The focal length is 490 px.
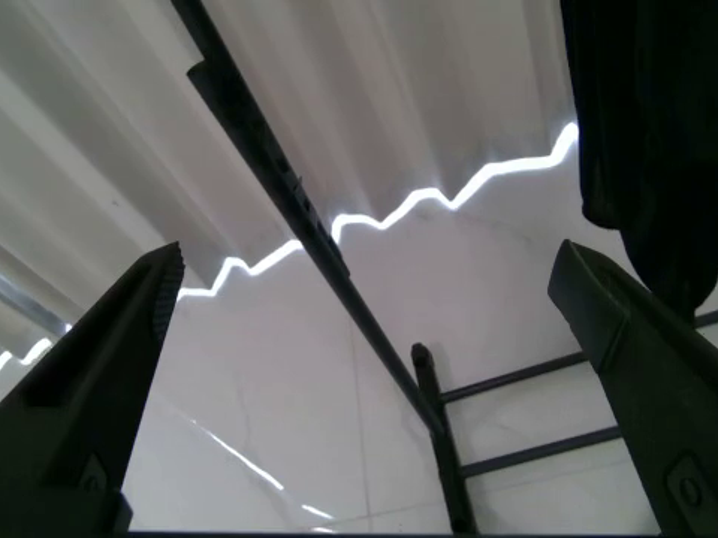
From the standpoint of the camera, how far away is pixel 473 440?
2.748 feet

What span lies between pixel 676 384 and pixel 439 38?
2.970 feet

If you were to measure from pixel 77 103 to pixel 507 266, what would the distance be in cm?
91.9

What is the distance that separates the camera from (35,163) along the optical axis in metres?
0.977

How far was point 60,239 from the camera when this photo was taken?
1.129 metres

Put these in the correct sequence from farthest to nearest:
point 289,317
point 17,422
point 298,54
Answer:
1. point 289,317
2. point 298,54
3. point 17,422

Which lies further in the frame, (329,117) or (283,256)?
(283,256)

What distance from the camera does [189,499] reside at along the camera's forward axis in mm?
929

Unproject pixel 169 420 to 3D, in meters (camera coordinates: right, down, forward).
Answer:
(-0.432, 0.346, 1.077)

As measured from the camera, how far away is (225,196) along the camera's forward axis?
3.621 ft

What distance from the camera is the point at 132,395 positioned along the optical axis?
6.13 inches

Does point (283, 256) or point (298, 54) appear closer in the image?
point (298, 54)

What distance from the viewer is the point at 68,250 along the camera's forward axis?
1.154 m

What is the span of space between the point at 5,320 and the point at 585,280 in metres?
1.579

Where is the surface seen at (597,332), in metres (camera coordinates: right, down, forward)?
(0.090, 0.024, 0.190)

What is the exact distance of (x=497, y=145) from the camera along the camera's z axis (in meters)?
1.094

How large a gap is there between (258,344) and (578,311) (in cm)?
99.9

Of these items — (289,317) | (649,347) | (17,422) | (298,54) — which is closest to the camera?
(17,422)

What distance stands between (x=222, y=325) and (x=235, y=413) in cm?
26.5

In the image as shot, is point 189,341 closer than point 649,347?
No

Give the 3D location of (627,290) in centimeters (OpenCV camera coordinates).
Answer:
(9.7, 0.8, 18.3)

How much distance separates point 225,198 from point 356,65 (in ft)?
1.370

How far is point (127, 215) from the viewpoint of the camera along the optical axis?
1101 mm
